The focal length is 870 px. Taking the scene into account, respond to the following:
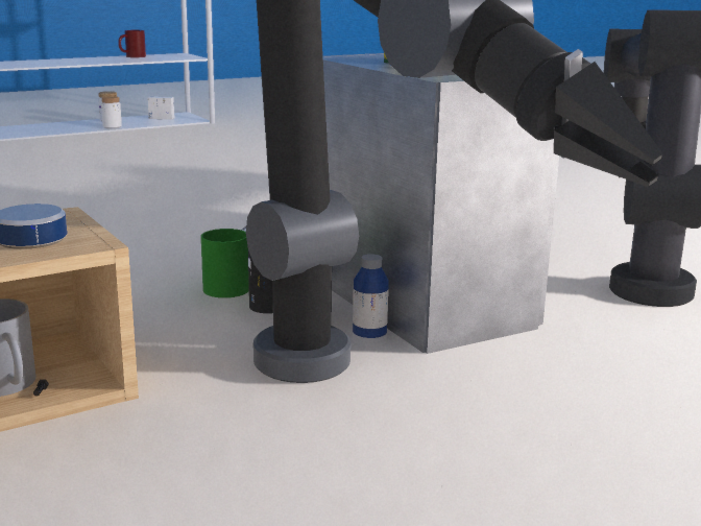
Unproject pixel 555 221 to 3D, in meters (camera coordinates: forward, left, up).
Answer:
(1.890, -0.440, 0.089)

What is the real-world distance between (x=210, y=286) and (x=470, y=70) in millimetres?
745

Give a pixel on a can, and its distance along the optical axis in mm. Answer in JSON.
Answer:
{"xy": [29, 225], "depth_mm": 1002}

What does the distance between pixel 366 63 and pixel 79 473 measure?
743mm

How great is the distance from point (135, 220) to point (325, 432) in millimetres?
976

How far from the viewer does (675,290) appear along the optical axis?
1.42m

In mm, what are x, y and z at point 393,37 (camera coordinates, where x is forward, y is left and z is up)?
(843, -42, 218)

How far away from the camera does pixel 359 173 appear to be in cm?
132.7

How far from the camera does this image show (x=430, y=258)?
1.19 meters

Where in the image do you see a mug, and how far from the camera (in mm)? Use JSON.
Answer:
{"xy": [224, 263], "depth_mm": 1406}

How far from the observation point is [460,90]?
1132 millimetres

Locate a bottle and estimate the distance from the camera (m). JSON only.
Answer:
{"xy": [370, 299], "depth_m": 1.263}

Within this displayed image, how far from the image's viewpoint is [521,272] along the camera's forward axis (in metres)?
1.28

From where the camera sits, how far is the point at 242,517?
2.822 feet

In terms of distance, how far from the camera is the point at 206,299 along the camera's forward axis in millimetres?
1420

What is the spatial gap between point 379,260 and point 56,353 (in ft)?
1.54

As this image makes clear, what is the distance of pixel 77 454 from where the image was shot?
3.152 feet
